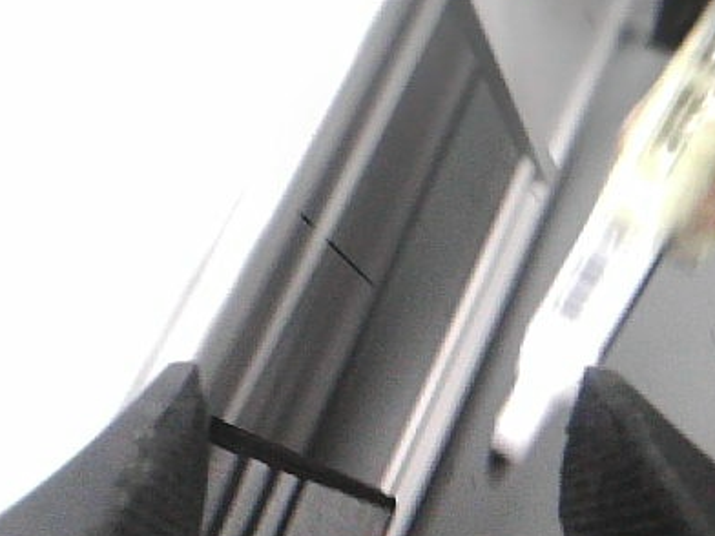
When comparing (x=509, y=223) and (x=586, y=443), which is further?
(x=509, y=223)

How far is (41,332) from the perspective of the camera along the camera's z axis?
1.122 ft

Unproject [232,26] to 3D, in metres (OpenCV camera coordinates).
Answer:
(-0.052, -0.100, 0.367)

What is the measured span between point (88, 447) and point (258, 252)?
0.296 m

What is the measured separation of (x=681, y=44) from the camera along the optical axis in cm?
15.2

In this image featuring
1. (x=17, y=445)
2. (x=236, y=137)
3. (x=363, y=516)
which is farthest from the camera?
(x=363, y=516)

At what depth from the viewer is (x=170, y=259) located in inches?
14.36

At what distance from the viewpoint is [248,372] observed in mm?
485

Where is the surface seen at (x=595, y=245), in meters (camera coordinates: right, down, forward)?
(0.042, -0.004, 0.158)

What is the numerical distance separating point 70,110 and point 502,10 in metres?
0.344

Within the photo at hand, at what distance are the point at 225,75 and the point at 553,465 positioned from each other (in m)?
0.854

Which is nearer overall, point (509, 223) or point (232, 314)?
point (232, 314)

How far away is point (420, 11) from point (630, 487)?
44.9 cm

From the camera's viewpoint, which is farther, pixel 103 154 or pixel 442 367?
pixel 442 367

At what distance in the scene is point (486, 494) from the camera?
1.123 m

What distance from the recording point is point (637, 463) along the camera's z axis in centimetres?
9.1

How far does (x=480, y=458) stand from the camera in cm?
114.1

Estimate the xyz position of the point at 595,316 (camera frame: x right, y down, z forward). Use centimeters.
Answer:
(4.2, 0.8, 16.0)

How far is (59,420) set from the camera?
13.76 inches

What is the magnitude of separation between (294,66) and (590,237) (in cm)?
24.9

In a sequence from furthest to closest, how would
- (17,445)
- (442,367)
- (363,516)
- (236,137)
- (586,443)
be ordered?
(442,367) → (363,516) → (236,137) → (17,445) → (586,443)

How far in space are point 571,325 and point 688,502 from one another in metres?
0.078

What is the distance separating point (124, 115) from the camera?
0.349 m
